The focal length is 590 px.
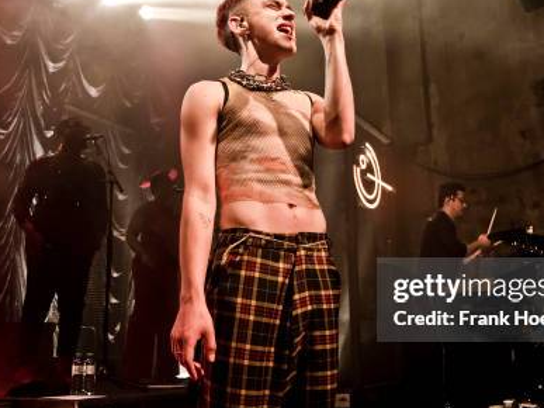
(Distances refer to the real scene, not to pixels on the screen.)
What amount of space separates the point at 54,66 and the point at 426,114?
5651mm

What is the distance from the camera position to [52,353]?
6.22m

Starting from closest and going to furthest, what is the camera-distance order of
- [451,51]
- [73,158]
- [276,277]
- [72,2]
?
[276,277] → [73,158] → [72,2] → [451,51]

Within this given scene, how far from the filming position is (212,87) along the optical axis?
1.85m

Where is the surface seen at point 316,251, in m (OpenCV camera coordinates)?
(0.13, 0.14, 1.75)

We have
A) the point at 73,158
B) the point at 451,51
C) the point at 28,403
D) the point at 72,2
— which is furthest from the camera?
the point at 451,51

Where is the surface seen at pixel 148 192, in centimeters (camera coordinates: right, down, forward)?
(-187, -18, 910)

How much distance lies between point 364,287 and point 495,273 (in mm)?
1666

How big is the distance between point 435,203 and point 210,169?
26.6ft

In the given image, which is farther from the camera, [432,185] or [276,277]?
[432,185]

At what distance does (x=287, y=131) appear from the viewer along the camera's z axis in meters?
1.87

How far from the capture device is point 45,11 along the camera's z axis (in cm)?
782

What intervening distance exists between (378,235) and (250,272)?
276 inches

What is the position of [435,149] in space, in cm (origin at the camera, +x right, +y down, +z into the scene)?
(264, -88, 948)

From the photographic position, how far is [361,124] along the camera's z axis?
8.22m

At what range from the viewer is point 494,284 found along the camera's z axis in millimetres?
6866

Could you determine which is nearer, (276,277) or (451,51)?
(276,277)

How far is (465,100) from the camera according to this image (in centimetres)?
923

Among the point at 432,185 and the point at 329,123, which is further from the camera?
the point at 432,185

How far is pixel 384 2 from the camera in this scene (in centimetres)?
991

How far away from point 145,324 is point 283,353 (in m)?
5.09

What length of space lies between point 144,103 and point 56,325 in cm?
390

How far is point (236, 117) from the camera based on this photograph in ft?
6.04
